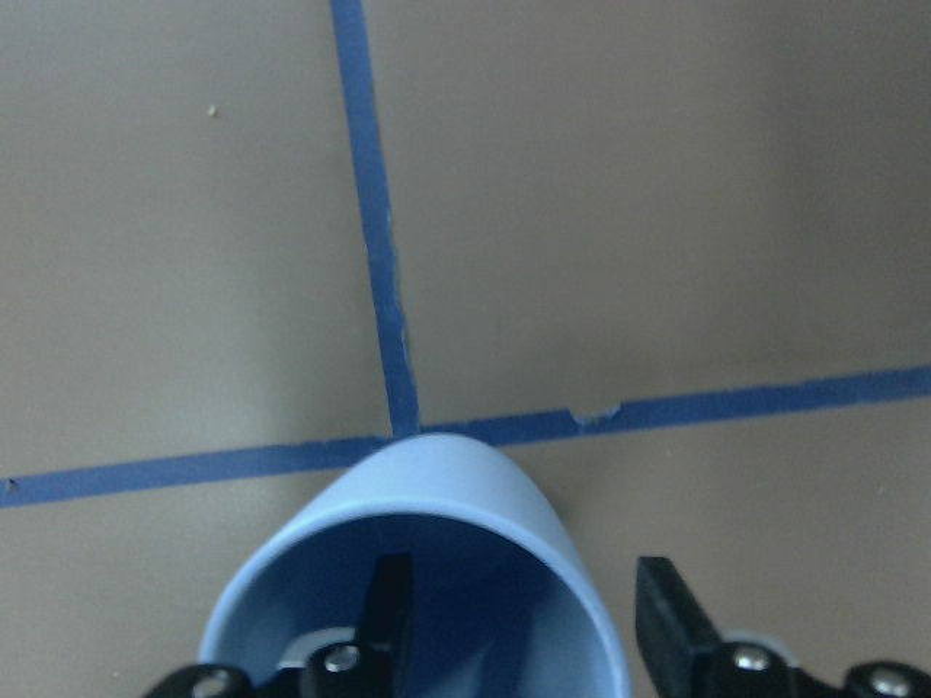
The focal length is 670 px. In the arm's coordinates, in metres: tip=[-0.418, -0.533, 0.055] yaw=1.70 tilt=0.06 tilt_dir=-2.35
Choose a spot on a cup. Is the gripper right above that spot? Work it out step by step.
Cup: at (422, 575)
Spot straight below the gripper: (515, 511)
Offset right in the picture ≈ -0.031 m
Offset up in the picture ≈ -0.021 m
Picture right, in the arm's axes = (cos(yaw), sin(yaw)) = (cos(1.70), sin(1.70)) = (-0.129, 0.992)
Picture up, in the arm's axes = (-sin(yaw), cos(yaw)) = (-0.992, -0.129)
Move = offset right × picture right + offset up × picture up = -0.031 × (-0.129, 0.992) + (-0.021) × (-0.992, -0.129) = (0.025, -0.028) m
Target = tip + move = (-0.418, -0.533) + (0.025, -0.028) = (-0.393, -0.561) m
Distance to move = √(0.025² + (-0.028)²) = 0.038 m
Lined up (within 0.02 m)? 0.038 ≥ 0.02, so no
